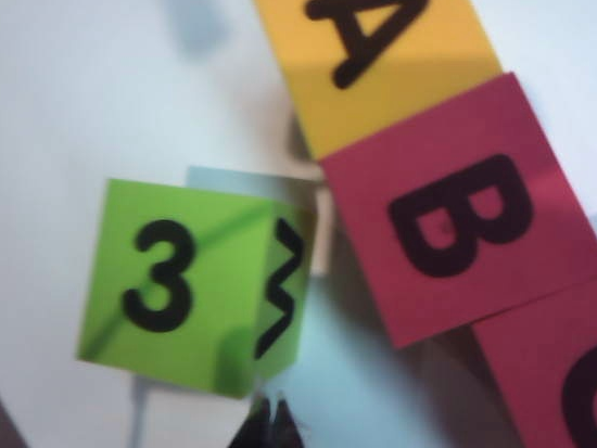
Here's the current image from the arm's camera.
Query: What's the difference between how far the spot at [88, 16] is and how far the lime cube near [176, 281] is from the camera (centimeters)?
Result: 7.7
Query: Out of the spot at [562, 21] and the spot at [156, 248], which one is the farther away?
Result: spot at [562, 21]
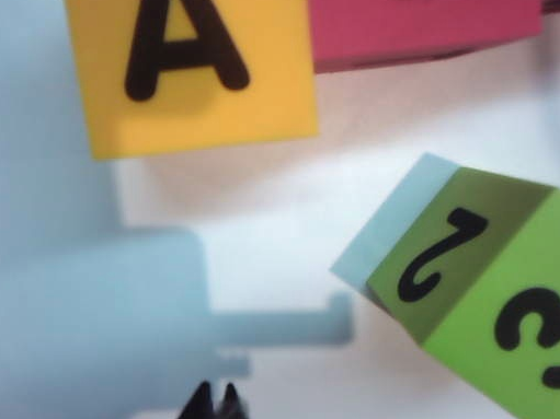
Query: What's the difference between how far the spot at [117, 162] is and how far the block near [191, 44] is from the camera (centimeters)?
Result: 5.2
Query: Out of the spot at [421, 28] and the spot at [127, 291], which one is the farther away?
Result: spot at [127, 291]
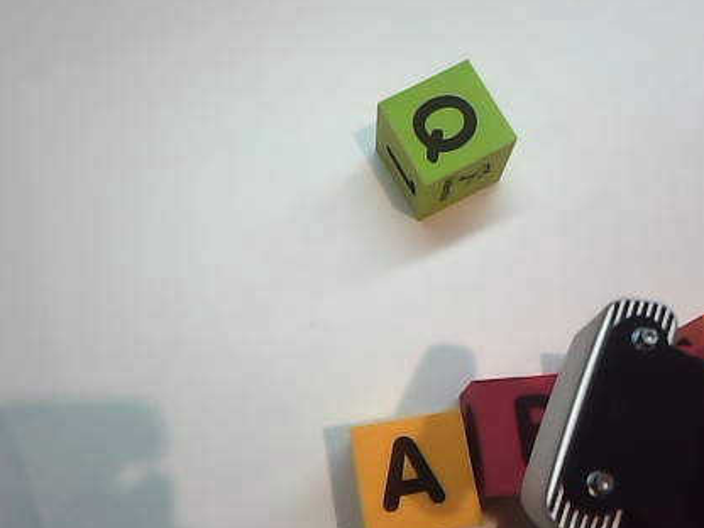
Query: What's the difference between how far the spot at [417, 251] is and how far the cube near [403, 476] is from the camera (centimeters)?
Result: 8.2
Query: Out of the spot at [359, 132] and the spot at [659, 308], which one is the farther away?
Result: spot at [359, 132]
